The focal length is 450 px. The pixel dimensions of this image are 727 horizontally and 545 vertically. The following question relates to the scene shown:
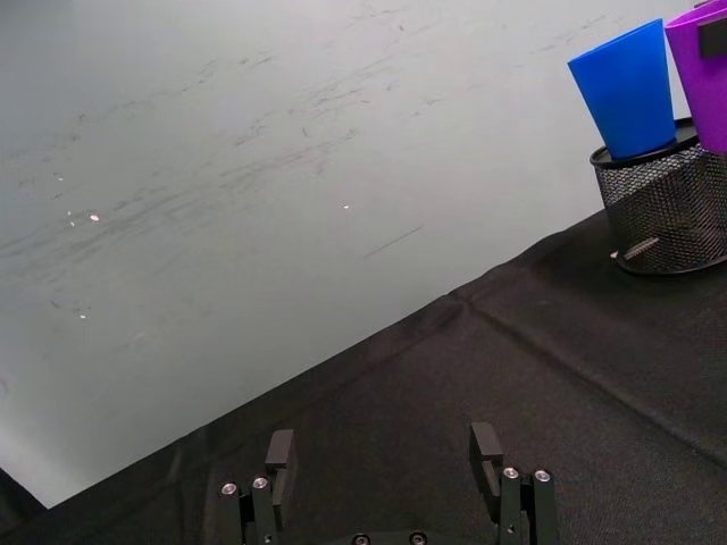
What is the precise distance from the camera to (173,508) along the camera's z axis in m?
0.329

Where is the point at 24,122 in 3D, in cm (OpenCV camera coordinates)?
(-41.1, -17.3, 53.4)

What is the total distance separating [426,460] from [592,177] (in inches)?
29.98

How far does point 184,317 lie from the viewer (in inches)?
26.22

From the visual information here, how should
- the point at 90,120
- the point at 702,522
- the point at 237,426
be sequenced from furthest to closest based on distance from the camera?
the point at 90,120 → the point at 237,426 → the point at 702,522

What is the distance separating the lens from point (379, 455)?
11.89 inches

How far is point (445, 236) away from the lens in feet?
2.562

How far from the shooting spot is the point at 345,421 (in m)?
0.344

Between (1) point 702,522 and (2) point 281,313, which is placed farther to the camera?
(2) point 281,313

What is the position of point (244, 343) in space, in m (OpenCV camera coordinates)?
(-0.192, 0.124, 0.711)

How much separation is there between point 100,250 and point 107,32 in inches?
10.78

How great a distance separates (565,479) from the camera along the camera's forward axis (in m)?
0.240

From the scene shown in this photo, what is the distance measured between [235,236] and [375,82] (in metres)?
0.308

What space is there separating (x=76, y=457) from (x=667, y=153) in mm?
831

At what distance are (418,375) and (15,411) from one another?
609 millimetres

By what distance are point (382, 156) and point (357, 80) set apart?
4.60 inches

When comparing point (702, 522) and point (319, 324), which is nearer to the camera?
point (702, 522)

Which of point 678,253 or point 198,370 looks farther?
point 198,370

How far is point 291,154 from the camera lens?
0.650 metres

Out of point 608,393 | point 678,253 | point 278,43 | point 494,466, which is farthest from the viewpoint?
point 278,43

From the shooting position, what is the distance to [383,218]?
2.392 feet

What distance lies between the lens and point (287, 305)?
28.23 inches

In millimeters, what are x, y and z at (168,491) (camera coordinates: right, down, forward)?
(-154, 177, 348)
